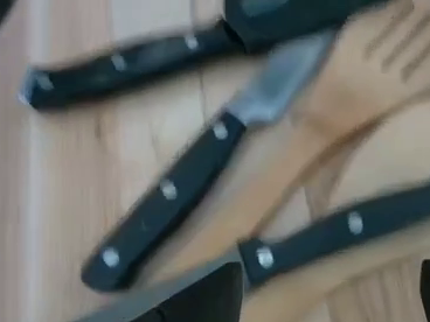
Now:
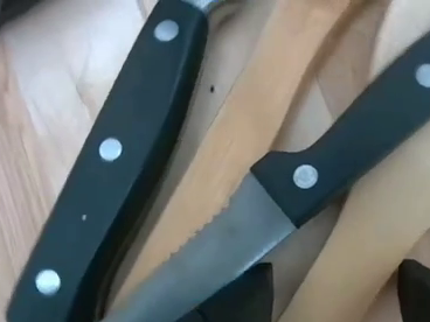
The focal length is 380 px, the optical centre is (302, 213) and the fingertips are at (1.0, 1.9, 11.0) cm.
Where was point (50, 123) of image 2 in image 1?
[130, 157]
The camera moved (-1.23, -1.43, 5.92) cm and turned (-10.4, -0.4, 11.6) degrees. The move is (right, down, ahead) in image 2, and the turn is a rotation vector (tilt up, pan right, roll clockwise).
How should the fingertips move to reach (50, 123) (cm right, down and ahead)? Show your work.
In image 1: (130, 157)
Lens distortion: small
Corrected for the turn = (130, 157) rotated by (10.4, 0.4, -11.6) degrees = (112, 122)
Shift in x = 112 - 50 = 62 px
Pixels from centre = 112 - 302 = -190 px
Depth = (focal length * move right - pixels from centre * move ahead) / shift = (380 * (-1.23) - (-190) * 5.92) / 62 = (-467.4 - (-1124.8)) / 62 = 657.4 / 62 = 10.6 cm
Right of the camera = (x - centre x) * depth / focal length = (50 - 302) * 10.6 / 380 = -7.0 cm
Down from the camera = (y - centre y) * depth / focal length = (123 - 213) * 10.6 / 380 = -2.5 cm
From the fingertips = (right, down, depth) - fingertips = (-7.0, -2.5, 10.6) - (1.0, 1.9, 11.0) = (-8.0, -4.4, -0.4) cm
Would the fingertips close on that exact spot? no
